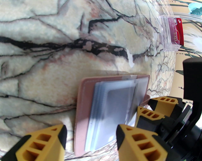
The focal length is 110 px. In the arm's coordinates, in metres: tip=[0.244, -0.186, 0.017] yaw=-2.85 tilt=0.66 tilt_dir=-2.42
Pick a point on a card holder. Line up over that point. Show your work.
Card holder: pixel (82, 97)
Where the gripper would land: (82, 122)
Gap right in the picture: about -0.001 m
Gap up in the picture: about 0.028 m
Picture right, in the arm's axes = (cos(yaw), sin(yaw)) = (cos(-2.85), sin(-2.85)) = (-0.958, -0.287)
Picture up, in the arm's axes = (-sin(yaw), cos(yaw)) = (0.287, -0.958)
Move = gap right * picture right + gap up * picture up = -0.001 * (-0.958, -0.287) + 0.028 * (0.287, -0.958) = (0.009, -0.027) m
Goal = tip + move = (0.244, -0.186) + (0.009, -0.027) = (0.253, -0.213) m
Distance to move = sqrt(0.009^2 + (-0.027)^2) = 0.028 m
Lined up to begin with (within 0.02 m)? 0.028 >= 0.02, so no
